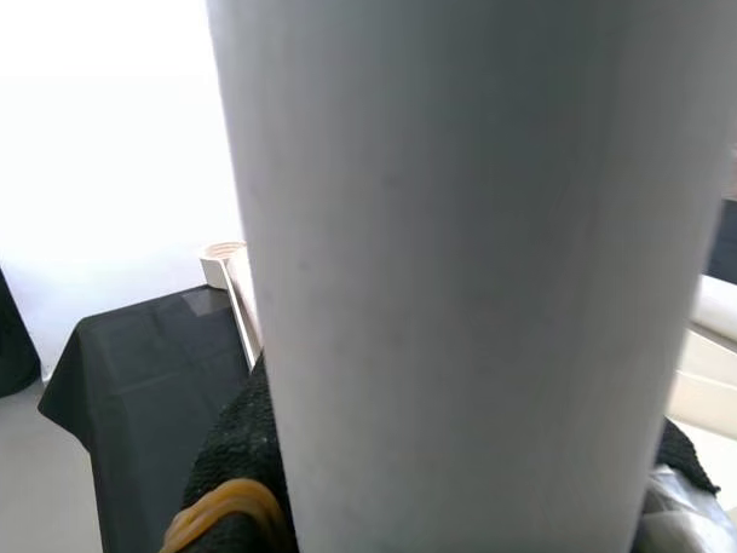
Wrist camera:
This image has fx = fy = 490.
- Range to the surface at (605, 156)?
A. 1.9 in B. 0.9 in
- A.
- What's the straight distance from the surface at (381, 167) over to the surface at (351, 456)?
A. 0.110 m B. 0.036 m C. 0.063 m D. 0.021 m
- B.
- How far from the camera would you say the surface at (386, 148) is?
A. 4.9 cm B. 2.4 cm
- A.
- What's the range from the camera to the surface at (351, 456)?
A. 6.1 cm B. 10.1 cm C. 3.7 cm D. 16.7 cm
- A.
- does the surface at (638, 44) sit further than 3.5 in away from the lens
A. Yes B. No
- B.
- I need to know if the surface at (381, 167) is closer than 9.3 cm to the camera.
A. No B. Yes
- B.
